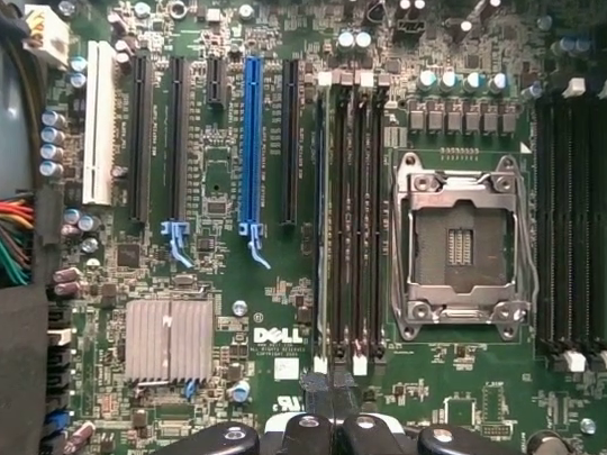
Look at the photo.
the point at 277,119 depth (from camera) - 24.9 cm
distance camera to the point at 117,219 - 24.7 cm
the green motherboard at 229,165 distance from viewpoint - 24.8 cm
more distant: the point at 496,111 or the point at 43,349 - the point at 496,111
